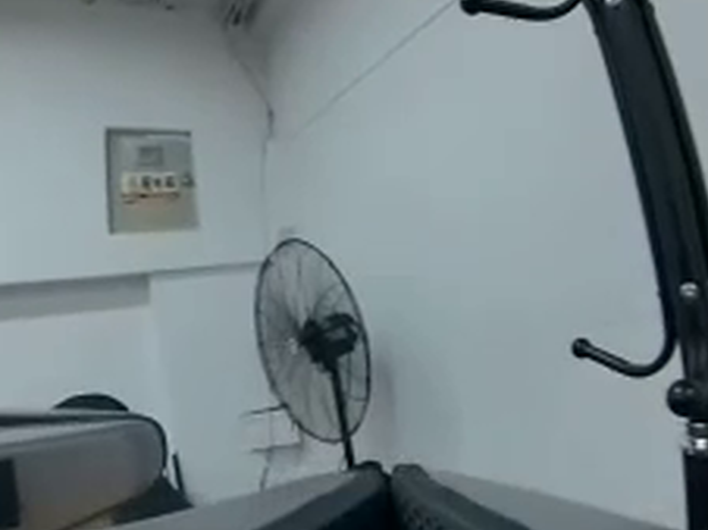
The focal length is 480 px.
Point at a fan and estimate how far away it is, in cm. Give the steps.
Position in the image: (305, 315)
Endpoints: (298, 241), (326, 440)
Apparent size = √((326 − 298)² + (440 − 241)²) = 201 px
Actual size ≈ 87.9 cm
Distance from the camera = focal length × actual size / apparent size = 480 × 87.9 / 201 = 209.9 cm
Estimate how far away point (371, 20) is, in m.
2.100
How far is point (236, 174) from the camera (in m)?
2.701
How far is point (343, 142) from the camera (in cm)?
227.1
